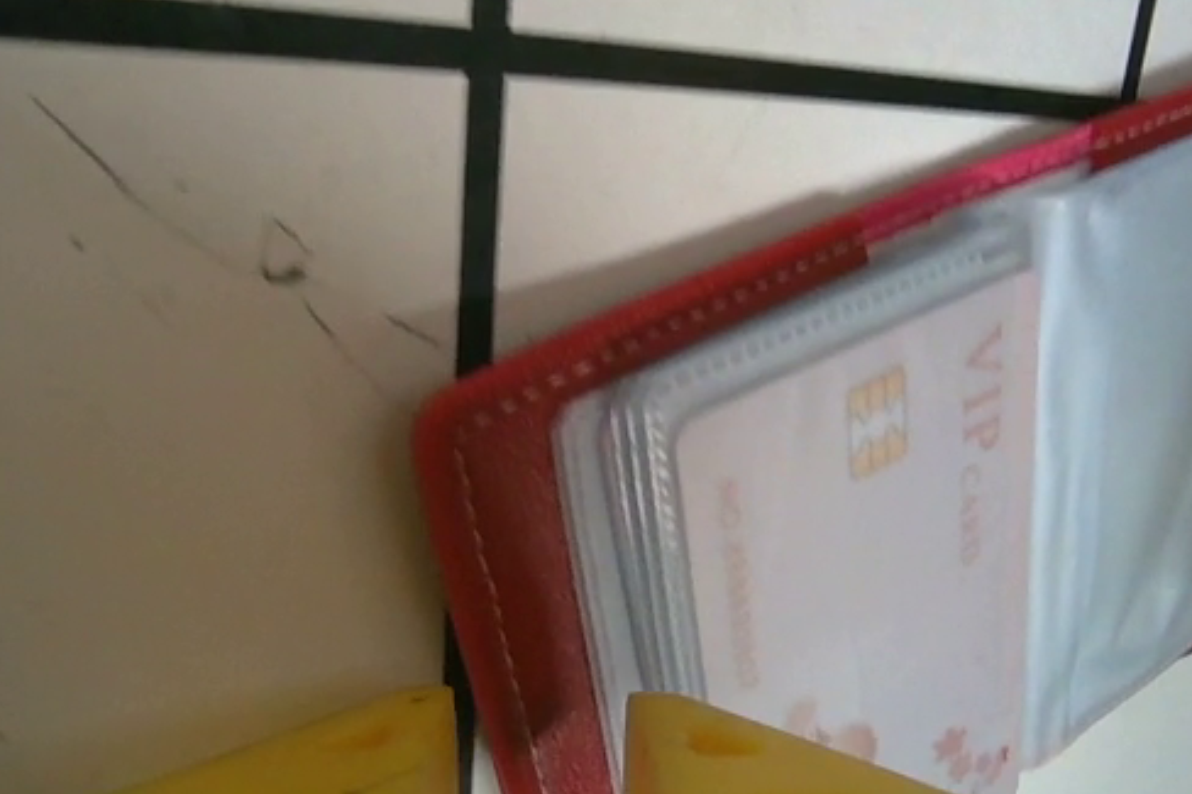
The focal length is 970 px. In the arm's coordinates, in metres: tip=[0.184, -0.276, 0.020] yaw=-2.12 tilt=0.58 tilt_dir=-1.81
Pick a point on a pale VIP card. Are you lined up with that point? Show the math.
Pale VIP card: pixel (863, 502)
Going straight down, the gripper lands at: (511, 705)
Offset right in the image ≈ 0.041 m
Offset up in the image ≈ 0.016 m
Image right, in the arm's axes = (cos(yaw), sin(yaw)) = (cos(-2.12), sin(-2.12)) = (-0.522, -0.853)
Image up, in the arm's axes = (-sin(yaw), cos(yaw)) = (0.853, -0.522)
Move = offset right × image right + offset up × image up = 0.041 × (-0.522, -0.853) + 0.016 × (0.853, -0.522) = (-0.008, -0.043) m
Goal = tip + move = (0.184, -0.276) + (-0.008, -0.043) = (0.176, -0.319) m
Length of the move = √((-0.008)² + (-0.043)²) = 0.044 m
Lined up (within 0.02 m)? 0.044 ≥ 0.02, so no
